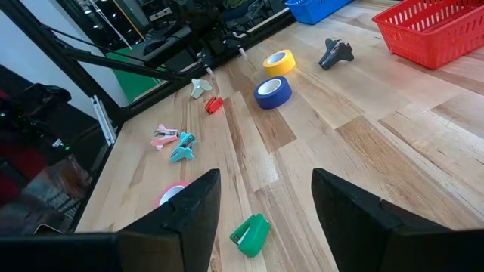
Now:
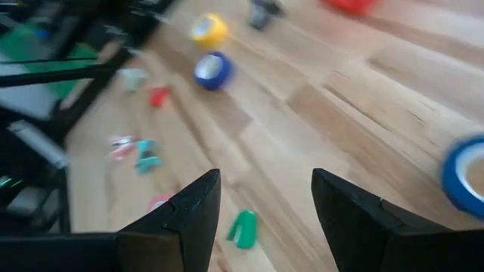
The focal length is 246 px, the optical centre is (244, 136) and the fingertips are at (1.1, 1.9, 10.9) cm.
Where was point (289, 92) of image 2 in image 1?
[340, 121]
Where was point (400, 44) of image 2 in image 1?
[474, 98]
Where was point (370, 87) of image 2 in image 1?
[431, 130]
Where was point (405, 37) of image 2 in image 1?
[481, 93]
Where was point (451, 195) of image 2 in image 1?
out of view
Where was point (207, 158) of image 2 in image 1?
[238, 161]
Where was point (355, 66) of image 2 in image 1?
[418, 110]
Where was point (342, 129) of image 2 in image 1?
[390, 163]
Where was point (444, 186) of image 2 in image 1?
out of view
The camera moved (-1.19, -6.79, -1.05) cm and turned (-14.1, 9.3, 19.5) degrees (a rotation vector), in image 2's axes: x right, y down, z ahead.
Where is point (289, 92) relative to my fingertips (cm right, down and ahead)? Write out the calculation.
Same point in image 1: (340, 121)
Lens distortion: small
Without the rotation = (340, 121) rotated by (14.1, -9.3, -19.5) degrees = (280, 36)
Disparity in y = 36 − 92 = -56 px
Pixels from centre = 36 − 136 = -100 px
Depth = (focal length × move down − pixels from centre × move ahead) / disparity = (246 × (-6.79) − (-100) × (-1.05)) / (-56) = (-1670.34 − 105) / (-56) = -1775.34 / (-56) = 31.7 cm
Right of the camera = (x − centre x) × depth / focal length = (289 − 244) × 31.7 / 246 = 5.8 cm
Down from the camera = (y − centre y) × depth / focal length = (92 − 136) × 31.7 / 246 = -5.7 cm
Offset = (right, down, depth) − fingertips = (5.8, -5.7, 31.7) − (1.1, 1.9, 10.9) = (4.7, -7.6, 20.8) cm
Between the fingers? no
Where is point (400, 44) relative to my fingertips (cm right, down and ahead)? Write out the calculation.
Same point in image 1: (474, 98)
Lens distortion: small
Without the rotation = (474, 98) rotated by (14.1, -9.3, -19.5) degrees = (394, -27)
Disparity in y = -27 − 44 = -71 px
Pixels from centre = -27 − 136 = -163 px
Depth = (focal length × move down − pixels from centre × move ahead) / disparity = (246 × (-6.79) − (-163) × (-1.05)) / (-71) = (-1670.34 − 171.15) / (-71) = -1841.49 / (-71) = 25.9 cm
Right of the camera ≈ 16.6 cm
Down from the camera ≈ -9.8 cm
Offset = (right, down, depth) − fingertips = (16.6, -9.8, 25.9) − (1.1, 1.9, 10.9) = (15.5, -11.7, 15.0) cm
Between the fingers? no
